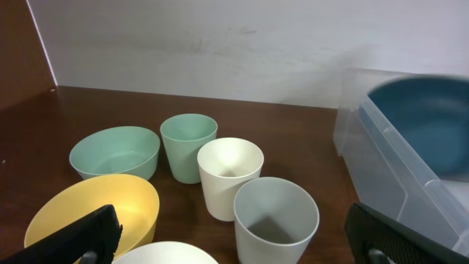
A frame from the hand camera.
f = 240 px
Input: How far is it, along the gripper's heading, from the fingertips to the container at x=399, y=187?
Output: 10.2 centimetres
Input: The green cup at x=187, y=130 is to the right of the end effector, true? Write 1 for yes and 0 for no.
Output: 0
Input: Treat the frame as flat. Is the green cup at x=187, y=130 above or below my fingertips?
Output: above
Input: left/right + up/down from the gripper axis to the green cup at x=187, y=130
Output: left 7.4 centimetres, down 8.9 centimetres
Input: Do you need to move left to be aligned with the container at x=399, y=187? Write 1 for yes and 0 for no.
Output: 0
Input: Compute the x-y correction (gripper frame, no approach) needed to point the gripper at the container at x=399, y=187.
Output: right 15.2 centimetres, down 6.9 centimetres
